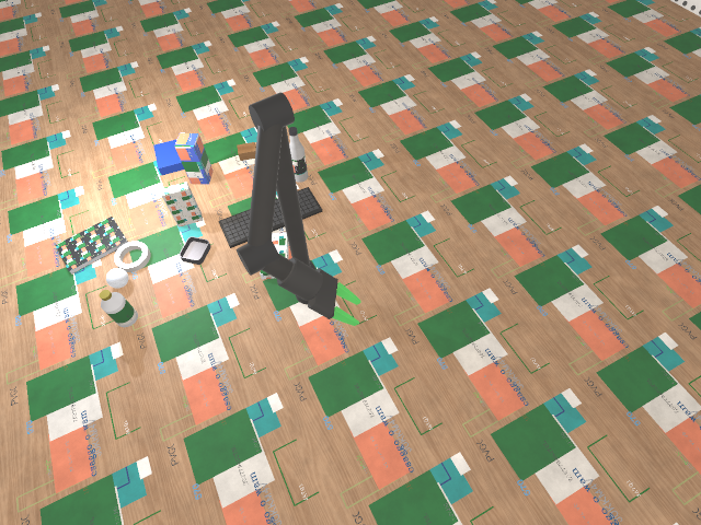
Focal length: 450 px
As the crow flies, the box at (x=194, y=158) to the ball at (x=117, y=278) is 1.7 feet.
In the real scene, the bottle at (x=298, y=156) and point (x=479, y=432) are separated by 3.6 feet, point to point.
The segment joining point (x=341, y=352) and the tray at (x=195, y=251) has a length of 2.1 feet.
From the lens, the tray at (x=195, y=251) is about 5.2 feet away.
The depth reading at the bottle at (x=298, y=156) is 5.4 feet.
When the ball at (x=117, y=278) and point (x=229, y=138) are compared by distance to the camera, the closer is the ball at (x=117, y=278).
